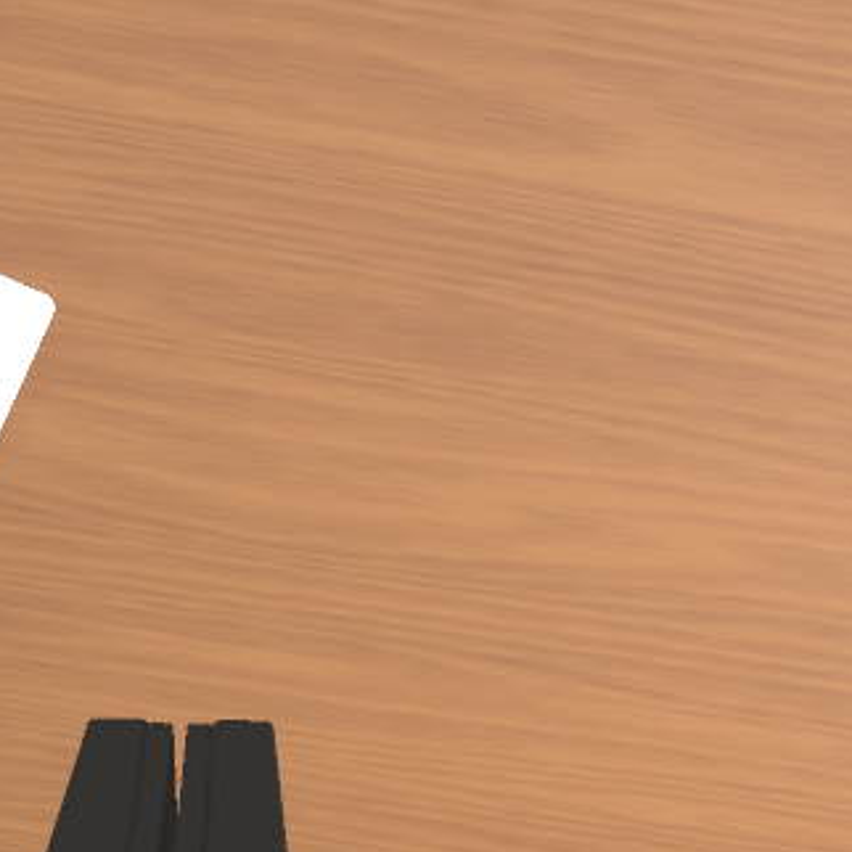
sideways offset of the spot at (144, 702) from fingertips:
25 millimetres to the left.
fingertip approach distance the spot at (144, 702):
157 millimetres.
